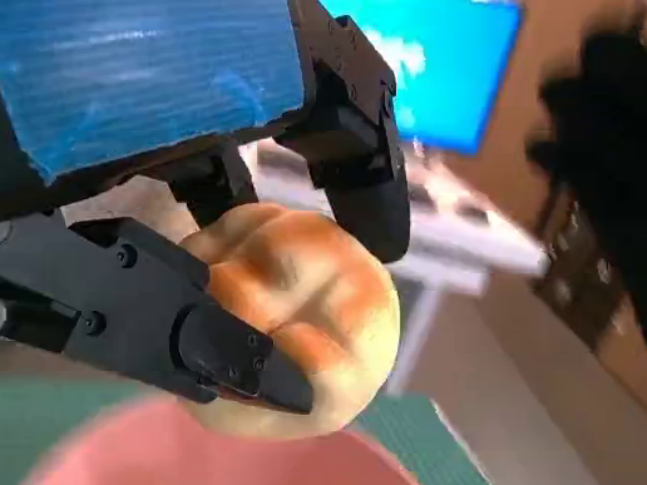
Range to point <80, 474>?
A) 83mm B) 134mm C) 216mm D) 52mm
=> C)
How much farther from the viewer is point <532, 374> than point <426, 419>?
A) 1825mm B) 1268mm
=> A)
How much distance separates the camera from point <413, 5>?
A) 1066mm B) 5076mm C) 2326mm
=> A)
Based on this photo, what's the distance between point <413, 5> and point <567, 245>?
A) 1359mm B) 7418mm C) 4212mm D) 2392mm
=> D)
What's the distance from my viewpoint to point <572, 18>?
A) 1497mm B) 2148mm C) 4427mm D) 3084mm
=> D)
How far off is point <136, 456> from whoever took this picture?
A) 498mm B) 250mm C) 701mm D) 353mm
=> B)
